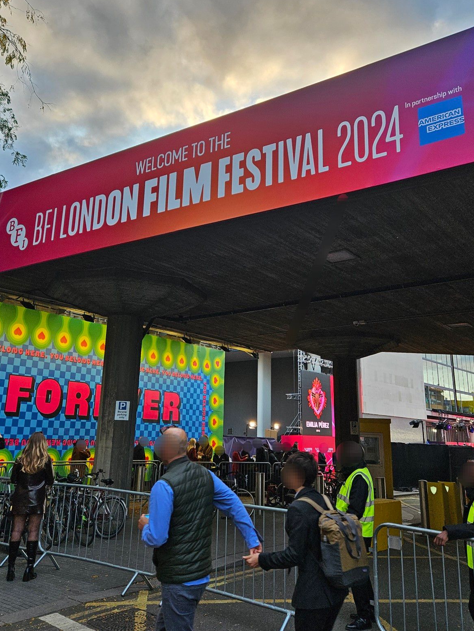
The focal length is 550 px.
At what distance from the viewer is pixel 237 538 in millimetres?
10256

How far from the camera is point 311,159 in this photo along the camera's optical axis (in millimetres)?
7033

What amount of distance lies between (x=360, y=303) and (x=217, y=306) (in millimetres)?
3537

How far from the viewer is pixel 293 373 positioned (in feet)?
123

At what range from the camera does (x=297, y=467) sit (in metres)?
3.56

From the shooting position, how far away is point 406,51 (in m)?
6.44

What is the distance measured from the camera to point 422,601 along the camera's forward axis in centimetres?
642

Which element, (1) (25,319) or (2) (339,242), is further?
(1) (25,319)

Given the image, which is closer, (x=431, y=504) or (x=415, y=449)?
(x=431, y=504)

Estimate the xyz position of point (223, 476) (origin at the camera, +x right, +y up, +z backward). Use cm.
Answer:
(-37, -462, -1618)

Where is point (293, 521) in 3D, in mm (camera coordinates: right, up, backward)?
(344, -1261, -3449)

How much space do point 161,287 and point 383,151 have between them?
6.11m

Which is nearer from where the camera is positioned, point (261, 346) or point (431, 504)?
point (431, 504)

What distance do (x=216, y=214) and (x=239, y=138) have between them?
1.14 meters

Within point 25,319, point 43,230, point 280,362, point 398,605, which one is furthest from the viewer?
point 280,362

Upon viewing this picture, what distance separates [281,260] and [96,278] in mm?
3719

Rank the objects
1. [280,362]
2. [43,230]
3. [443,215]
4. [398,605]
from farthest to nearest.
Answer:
[280,362] → [43,230] → [443,215] → [398,605]

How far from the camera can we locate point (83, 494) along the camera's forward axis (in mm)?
8411

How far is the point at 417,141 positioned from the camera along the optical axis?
6.27m

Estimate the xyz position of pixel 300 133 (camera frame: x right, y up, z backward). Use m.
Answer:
(0.85, 2.42, -7.19)

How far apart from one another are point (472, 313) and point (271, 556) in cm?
1173

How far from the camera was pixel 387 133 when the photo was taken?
6.48 m

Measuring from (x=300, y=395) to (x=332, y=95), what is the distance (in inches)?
957
